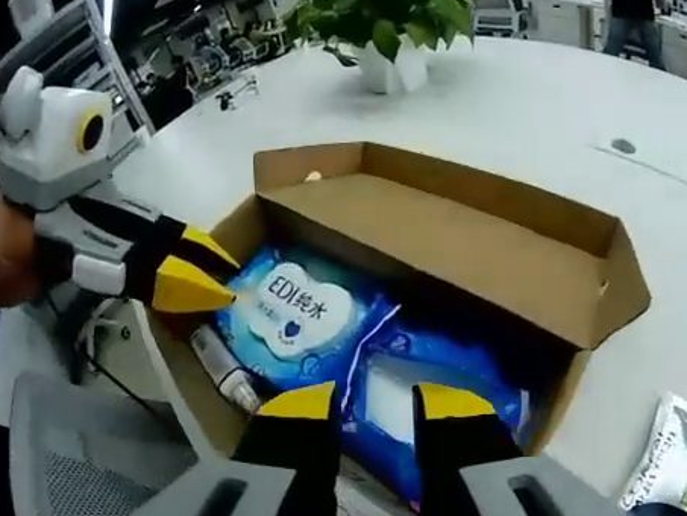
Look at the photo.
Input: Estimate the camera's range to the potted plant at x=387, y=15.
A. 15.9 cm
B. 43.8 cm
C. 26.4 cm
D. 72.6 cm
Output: B
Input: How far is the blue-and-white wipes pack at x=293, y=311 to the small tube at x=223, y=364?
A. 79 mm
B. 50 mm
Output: A
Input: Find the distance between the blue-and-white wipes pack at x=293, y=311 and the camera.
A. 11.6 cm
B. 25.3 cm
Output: B
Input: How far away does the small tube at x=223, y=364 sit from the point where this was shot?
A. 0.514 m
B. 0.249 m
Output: B
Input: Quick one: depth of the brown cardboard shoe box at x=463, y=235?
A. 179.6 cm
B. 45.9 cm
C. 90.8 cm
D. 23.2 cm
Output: D
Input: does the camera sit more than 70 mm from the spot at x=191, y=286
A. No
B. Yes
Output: B
